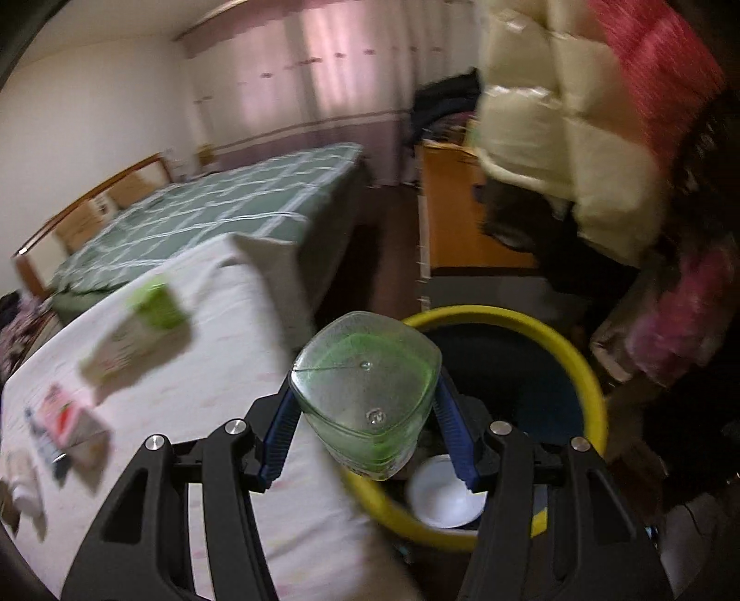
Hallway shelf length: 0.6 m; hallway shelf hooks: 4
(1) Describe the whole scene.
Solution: This is a bedroom with a bed under a green checked cover and pinkish curtains at the far end. In front, a gripper holds a see-through container near a surface draped in white cloth with several small items on it. A round yellow-rimmed bin sits beside it, and puffy jackets hang on the right.
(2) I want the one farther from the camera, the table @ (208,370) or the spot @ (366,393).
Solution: The table.
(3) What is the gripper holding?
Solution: A clear, green-tinted container
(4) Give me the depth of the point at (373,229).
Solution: 2.181 m.
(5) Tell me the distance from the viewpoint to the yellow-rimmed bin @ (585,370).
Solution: 0.200 m.
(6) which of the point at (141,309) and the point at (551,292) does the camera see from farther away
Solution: The point at (551,292).
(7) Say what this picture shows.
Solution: A black gripper holds a translucent container in a bedroom, between a white-covered surface and a yellow-rimmed bin.
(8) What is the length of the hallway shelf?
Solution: The hallway shelf is 0.6 m long.
